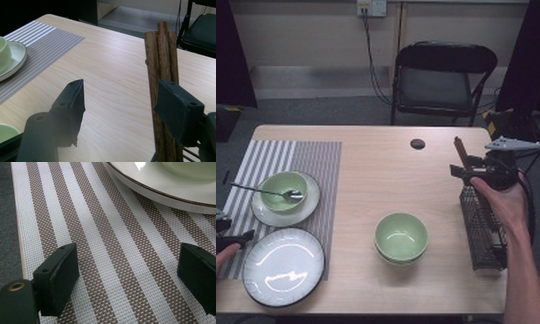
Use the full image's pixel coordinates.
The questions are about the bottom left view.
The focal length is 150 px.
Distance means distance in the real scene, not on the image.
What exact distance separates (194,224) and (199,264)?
0.065 meters

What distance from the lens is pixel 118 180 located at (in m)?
0.149

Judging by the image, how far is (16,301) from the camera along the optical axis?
0.177 ft

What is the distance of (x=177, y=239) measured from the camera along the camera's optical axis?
4.52 inches

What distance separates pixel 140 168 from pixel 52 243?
11.3cm

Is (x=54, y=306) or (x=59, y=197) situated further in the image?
(x=59, y=197)

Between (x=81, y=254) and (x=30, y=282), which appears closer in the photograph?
(x=30, y=282)

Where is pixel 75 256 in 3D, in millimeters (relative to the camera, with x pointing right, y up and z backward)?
(-19, -8, -87)

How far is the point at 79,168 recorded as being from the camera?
160mm

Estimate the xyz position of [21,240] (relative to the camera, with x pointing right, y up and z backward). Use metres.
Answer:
(-0.069, 0.002, -0.119)

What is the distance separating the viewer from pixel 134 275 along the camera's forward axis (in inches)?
4.01

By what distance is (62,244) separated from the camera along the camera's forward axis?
11.5 cm

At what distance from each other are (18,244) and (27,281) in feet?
3.165

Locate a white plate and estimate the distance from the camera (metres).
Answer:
(187, 195), 0.136 metres

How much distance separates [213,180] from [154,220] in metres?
0.086

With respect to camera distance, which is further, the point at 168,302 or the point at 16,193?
the point at 16,193

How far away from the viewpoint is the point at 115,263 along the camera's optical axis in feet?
0.350

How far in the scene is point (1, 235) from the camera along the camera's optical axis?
927mm
